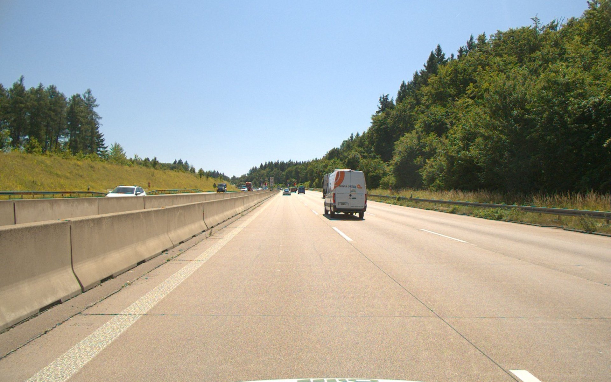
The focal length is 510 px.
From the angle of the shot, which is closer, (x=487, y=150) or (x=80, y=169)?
(x=487, y=150)

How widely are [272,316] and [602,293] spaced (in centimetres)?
553

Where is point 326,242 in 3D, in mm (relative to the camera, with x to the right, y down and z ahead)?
(506, 1622, 16042)

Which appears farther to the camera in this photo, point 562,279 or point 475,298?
point 562,279

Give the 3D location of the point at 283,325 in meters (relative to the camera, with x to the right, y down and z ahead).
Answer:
(-0.32, 1.55, 6.07)

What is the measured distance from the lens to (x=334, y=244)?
15501 millimetres

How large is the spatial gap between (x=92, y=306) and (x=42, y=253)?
92 centimetres

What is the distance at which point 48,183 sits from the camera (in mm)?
60424

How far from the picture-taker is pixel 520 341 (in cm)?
549

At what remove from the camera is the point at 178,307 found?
6.90m

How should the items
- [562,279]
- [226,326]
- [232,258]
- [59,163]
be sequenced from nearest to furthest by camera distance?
[226,326], [562,279], [232,258], [59,163]

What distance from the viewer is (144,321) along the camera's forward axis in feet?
20.4

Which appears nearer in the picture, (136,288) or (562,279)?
(136,288)

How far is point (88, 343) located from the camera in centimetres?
537

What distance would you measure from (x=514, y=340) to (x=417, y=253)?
8125mm

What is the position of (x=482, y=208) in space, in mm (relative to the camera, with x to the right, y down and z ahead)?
(11659, 1351, 34909)

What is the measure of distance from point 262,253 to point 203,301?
5687 mm

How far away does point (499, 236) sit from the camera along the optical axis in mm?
19127

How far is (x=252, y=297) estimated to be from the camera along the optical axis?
7.76 metres

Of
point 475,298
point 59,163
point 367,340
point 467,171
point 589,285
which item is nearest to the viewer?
point 367,340

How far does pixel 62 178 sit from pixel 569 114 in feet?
200

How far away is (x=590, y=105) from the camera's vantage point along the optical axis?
31.1 metres

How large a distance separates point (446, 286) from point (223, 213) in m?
17.5
